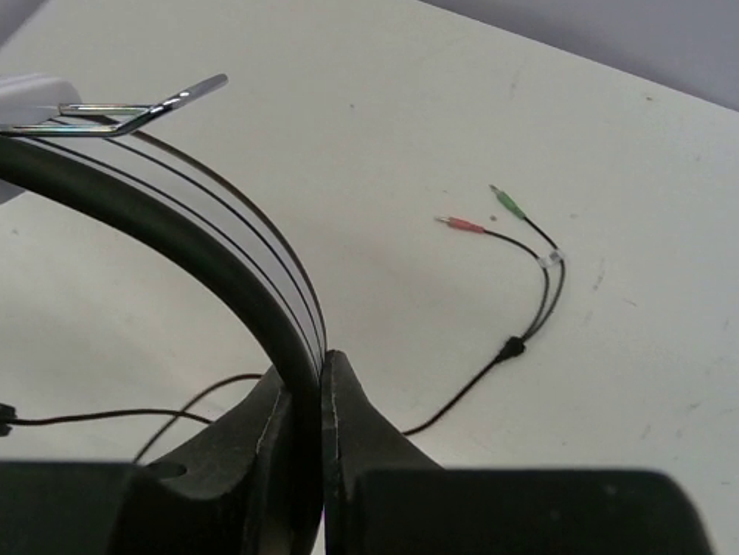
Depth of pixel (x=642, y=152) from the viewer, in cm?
It's about 57.8 centimetres away.
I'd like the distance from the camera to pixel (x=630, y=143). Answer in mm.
It's about 584 millimetres away.
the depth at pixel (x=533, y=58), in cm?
I'd estimate 64.4 centimetres.
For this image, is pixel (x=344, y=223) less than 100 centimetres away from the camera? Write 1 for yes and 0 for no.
1
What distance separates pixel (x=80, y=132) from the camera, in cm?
Looks like 9.8 centimetres.
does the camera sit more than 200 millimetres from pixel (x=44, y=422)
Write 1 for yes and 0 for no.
1
